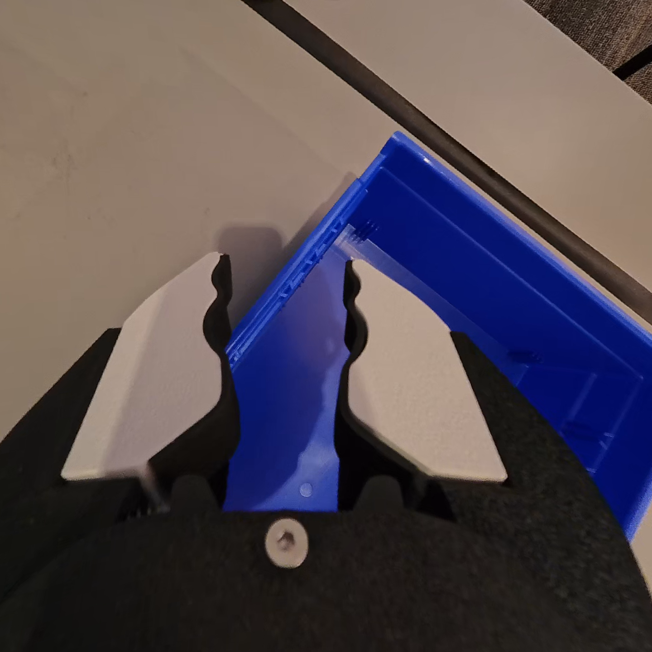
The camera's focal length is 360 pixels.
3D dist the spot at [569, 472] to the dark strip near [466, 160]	300mm
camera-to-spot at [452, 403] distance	78mm
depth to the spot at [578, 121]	334mm
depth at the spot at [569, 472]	70mm
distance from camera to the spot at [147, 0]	245mm
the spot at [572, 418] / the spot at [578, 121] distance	263mm
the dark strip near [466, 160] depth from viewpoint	308mm
